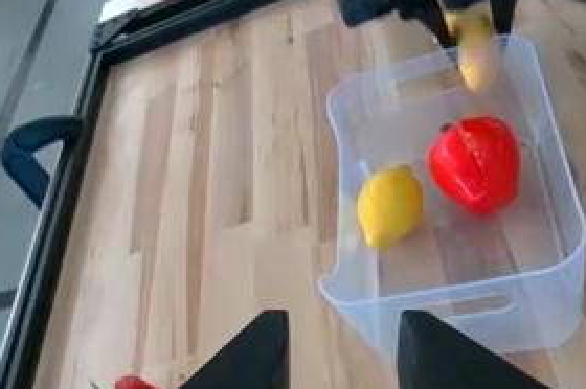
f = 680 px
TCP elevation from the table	273 mm
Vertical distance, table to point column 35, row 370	0 mm
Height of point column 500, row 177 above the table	31 mm
